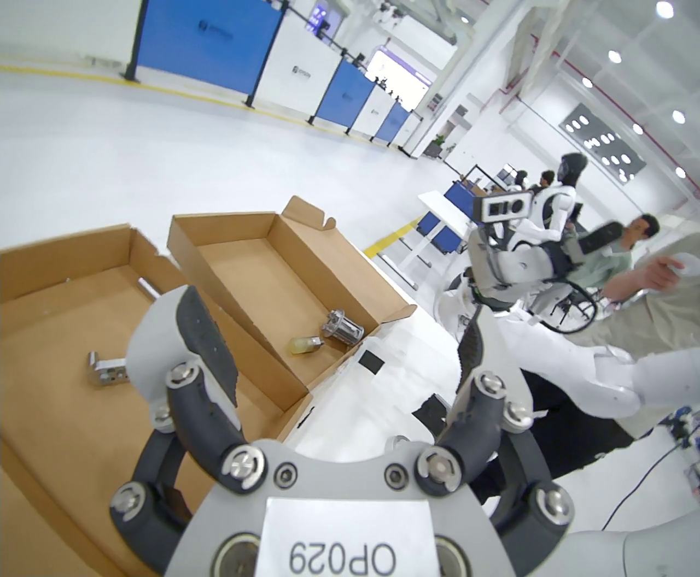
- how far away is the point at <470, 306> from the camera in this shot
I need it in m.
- 0.372 m
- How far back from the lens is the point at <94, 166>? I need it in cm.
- 127.0 cm
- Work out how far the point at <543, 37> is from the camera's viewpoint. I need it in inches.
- 173.2 in
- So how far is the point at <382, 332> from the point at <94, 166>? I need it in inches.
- 67.4 in
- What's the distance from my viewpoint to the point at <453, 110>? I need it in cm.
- 578.7 cm
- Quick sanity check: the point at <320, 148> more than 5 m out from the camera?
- No
